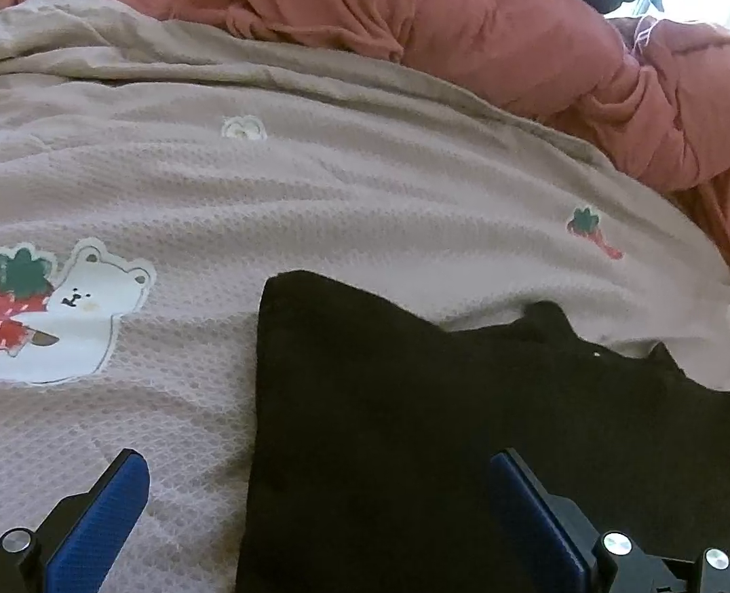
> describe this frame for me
A gripper is over a pale, patterned sheet with a dark cloth item lying on it and a reddish-pink cover heaped up behind.
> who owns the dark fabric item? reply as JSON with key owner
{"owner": null, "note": "can't tell from the photo"}
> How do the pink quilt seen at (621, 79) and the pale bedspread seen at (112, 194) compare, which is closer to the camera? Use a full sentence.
Measured from the camera, the closer of the pink quilt seen at (621, 79) and the pale bedspread seen at (112, 194) is the pale bedspread.
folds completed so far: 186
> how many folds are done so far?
186 folds have been completed so far.
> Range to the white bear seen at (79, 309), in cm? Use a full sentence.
Relative to the camera, the white bear seen at (79, 309) sits at a depth of 15.1 cm.
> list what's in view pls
A dark piece of fabric, a pale sheet with printed motifs, a bunched pinkish-red cover and two gripper fingers.
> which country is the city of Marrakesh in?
Marrakesh is in Morocco.
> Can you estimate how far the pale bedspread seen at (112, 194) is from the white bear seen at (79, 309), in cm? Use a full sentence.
The actual distance between the white bear seen at (79, 309) and the pale bedspread seen at (112, 194) is close to 7.8 cm.
